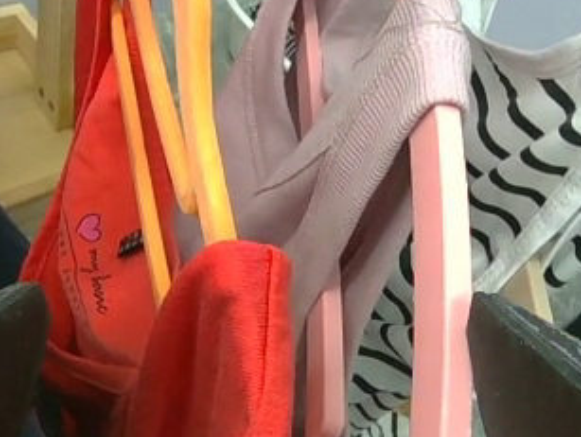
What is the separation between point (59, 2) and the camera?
2.112 feet

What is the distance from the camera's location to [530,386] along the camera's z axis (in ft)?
0.37

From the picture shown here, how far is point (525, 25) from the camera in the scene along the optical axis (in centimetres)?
88.2

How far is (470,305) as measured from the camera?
0.15 meters

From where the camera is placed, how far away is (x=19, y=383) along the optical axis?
0.445ft

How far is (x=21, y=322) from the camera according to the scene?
0.447ft

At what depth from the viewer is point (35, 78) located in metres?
0.76

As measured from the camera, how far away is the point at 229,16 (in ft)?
2.74
